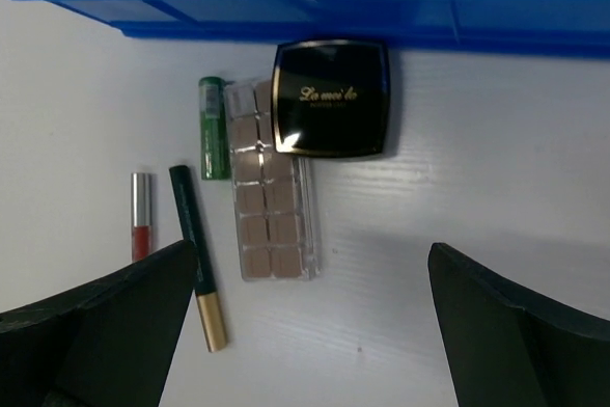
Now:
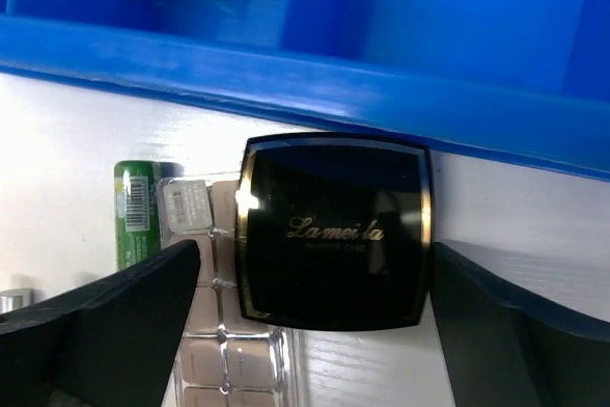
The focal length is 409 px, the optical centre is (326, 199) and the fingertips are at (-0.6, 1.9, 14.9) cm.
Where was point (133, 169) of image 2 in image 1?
[209, 81]
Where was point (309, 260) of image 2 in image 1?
[313, 113]
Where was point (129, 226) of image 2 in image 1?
[207, 115]
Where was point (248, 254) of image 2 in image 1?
[278, 111]
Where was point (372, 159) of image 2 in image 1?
[350, 51]
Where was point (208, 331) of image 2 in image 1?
[253, 179]
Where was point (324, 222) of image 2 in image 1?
[321, 90]
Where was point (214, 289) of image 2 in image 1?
[258, 150]
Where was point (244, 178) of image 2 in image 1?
[276, 68]
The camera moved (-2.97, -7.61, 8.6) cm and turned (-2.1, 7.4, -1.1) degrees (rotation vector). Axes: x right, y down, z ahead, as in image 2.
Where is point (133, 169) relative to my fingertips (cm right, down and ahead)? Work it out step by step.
Match in image 1: (209, 81)
Lens distortion: small
With the camera's turn undone = (209, 81) rotated by (2.1, -7.4, 1.1) degrees = (150, 56)
Shift in y = 56 − 169 = -113 px
Pixels from centre = 56 − 199 = -143 px
Depth = (focal length × move down − pixels from centre × move ahead) / shift = (409 × (-7.61) − (-143) × 8.6) / (-113) = (-3112.49 − (-1229.8)) / (-113) = -1882.69 / (-113) = 16.7 cm
Right of the camera = (x − centre x) × depth / focal length = (133 − 326) × 16.7 / 409 = -7.9 cm
Down from the camera = (y − centre y) × depth / focal length = (169 − 199) × 16.7 / 409 = -1.2 cm
From the fingertips = (right, down, depth) − fingertips = (-7.9, -1.2, 16.7) − (-0.6, 1.9, 14.9) = (-7.3, -3.1, 1.8) cm
Between the fingers? no
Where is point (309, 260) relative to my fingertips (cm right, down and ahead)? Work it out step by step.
Match in image 1: (313, 113)
Lens distortion: small
With the camera's turn undone = (313, 113) rotated by (2.1, -7.4, 1.1) degrees = (261, 95)
Shift in y = 95 − 260 = -165 px
Pixels from centre = 95 − 199 = -104 px
Depth = (focal length × move down − pixels from centre × move ahead) / shift = (409 × (-7.61) − (-104) × 8.6) / (-165) = (-3112.49 − (-894.4)) / (-165) = -2218.09 / (-165) = 13.4 cm
Right of the camera = (x − centre x) × depth / focal length = (309 − 326) × 13.4 / 409 = -0.6 cm
Down from the camera = (y − centre y) × depth / focal length = (260 − 199) × 13.4 / 409 = 2.0 cm
From the fingertips = (right, down, depth) − fingertips = (-0.6, 2.0, 13.4) − (-0.6, 1.9, 14.9) = (0.0, 0.1, -1.5) cm
Between the fingers? maybe
